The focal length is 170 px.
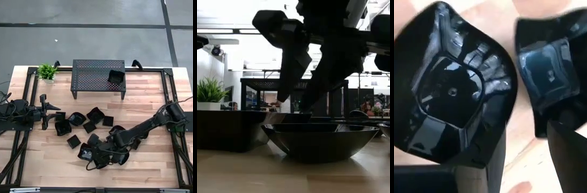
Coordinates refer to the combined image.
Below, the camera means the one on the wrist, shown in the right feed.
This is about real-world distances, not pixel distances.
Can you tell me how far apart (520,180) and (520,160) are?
1.9 centimetres

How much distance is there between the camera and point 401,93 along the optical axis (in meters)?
0.11

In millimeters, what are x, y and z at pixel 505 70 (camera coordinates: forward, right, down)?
(116, 10, -17)

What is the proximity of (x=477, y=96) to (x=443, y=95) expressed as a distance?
0.02 metres

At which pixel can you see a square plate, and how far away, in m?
[547,72], 0.112 m

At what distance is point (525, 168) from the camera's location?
0.514 ft

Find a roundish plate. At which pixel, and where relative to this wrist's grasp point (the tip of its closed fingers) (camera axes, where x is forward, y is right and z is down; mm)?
(442, 86), offset (8, -54, -26)

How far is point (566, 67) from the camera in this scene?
118 millimetres

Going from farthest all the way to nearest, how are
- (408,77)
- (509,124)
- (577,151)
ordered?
(509,124) > (408,77) > (577,151)

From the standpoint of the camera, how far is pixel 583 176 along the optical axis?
0.06m

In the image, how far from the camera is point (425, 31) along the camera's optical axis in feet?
0.35

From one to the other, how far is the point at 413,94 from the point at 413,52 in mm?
24

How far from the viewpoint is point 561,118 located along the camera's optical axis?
0.12 metres

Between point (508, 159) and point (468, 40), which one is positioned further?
point (508, 159)

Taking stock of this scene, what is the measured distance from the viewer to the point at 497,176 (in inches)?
2.99

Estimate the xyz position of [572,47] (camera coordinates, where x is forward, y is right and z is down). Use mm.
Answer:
(121, 60, -36)

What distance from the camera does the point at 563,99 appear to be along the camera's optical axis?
119 millimetres

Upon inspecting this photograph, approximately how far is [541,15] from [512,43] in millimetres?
39

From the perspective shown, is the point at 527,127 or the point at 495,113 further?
the point at 527,127
